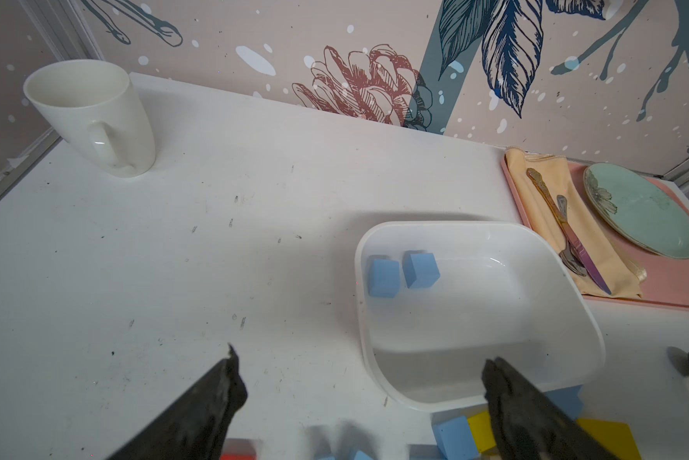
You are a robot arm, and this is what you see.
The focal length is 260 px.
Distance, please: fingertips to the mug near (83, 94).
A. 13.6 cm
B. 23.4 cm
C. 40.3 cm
C
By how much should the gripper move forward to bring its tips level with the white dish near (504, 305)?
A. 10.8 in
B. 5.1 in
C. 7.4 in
C
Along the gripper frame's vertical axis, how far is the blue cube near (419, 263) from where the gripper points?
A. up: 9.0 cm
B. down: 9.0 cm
B
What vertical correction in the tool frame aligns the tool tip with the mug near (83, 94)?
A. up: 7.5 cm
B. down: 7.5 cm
A
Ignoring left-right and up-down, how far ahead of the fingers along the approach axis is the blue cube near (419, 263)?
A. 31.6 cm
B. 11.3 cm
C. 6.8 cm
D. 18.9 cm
D
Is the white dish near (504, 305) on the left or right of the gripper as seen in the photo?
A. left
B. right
B
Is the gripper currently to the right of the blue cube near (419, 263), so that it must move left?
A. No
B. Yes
A
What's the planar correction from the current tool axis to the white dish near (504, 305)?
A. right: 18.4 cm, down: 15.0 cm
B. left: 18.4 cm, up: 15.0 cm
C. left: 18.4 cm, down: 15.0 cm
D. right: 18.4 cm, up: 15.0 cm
A
